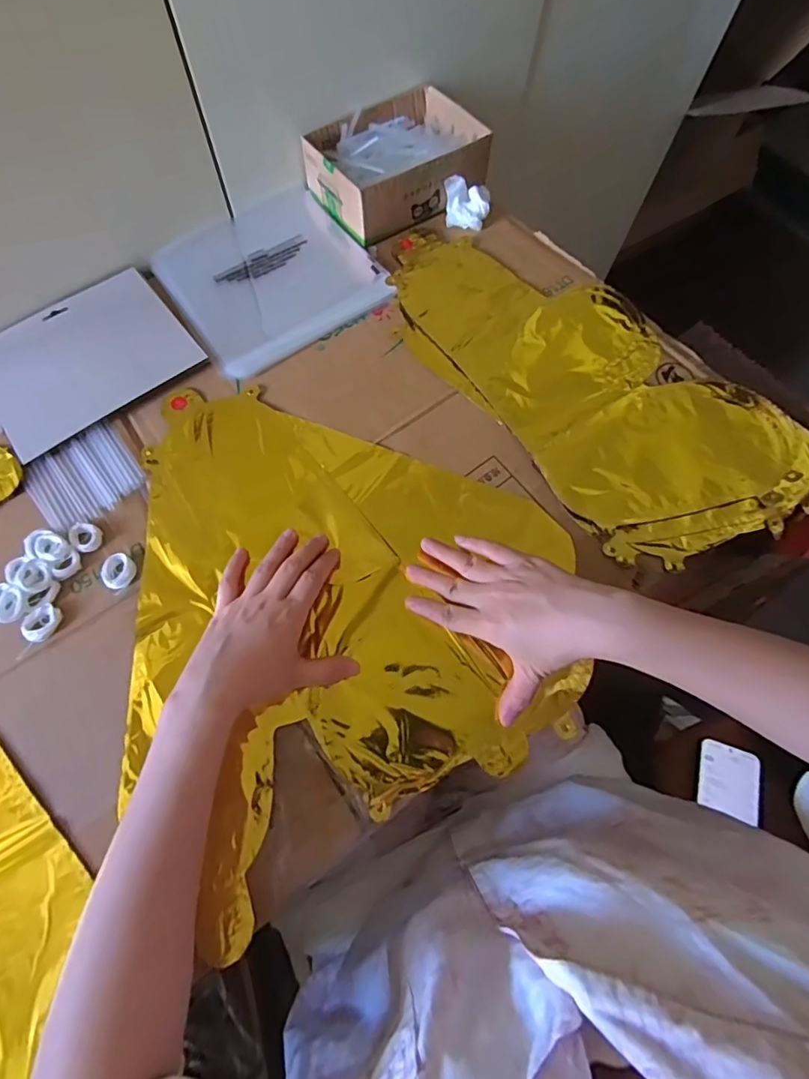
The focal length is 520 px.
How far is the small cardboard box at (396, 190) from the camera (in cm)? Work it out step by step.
Edges: (316, 200), (486, 126)
Physical size ≈ 22.2 cm
Size in the image = √((486 - 316)² + (200 - 126)²) = 185 px
Distance from the camera = focal length · physical size / size in the image = 520 · 22.2 / 185 = 62.4 cm
